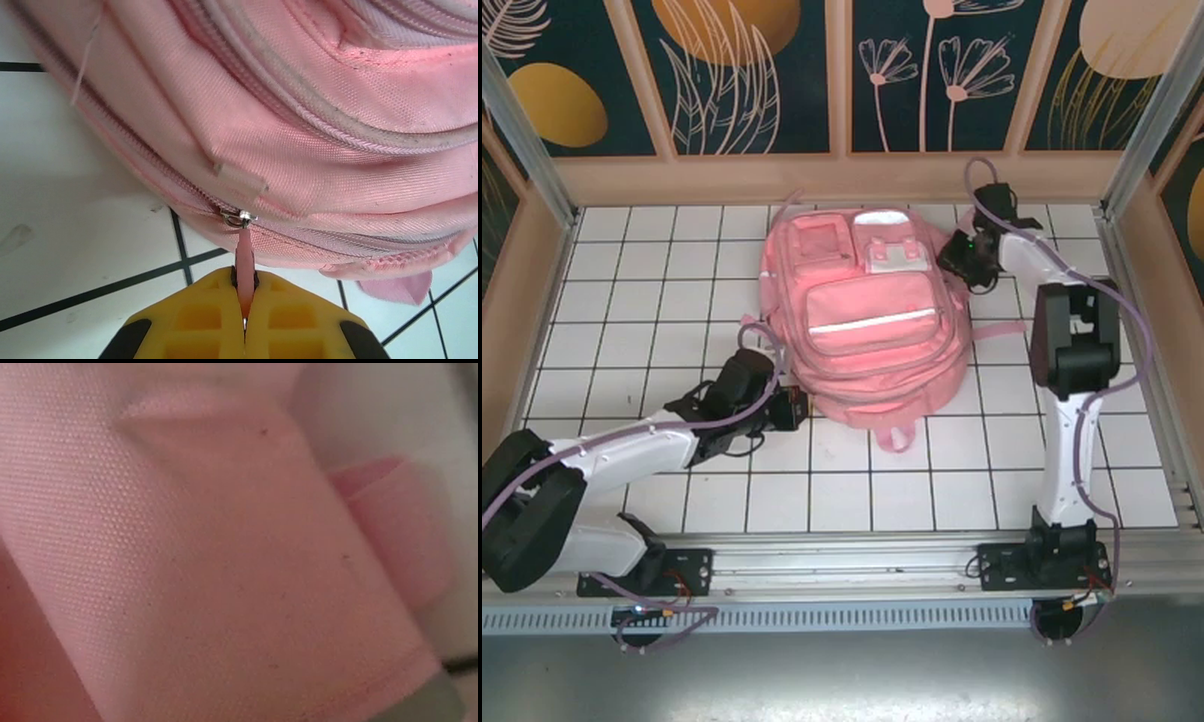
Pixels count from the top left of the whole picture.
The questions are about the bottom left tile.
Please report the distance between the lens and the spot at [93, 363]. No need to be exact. Around 12 centimeters.
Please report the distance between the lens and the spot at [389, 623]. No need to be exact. Around 10 centimeters.
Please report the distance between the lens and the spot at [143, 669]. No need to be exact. Around 10 centimeters.
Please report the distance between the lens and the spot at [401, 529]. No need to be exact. Around 11 centimeters.
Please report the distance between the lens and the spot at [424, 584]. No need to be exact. Around 11 centimeters.
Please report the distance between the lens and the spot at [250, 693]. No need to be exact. Around 10 centimeters.
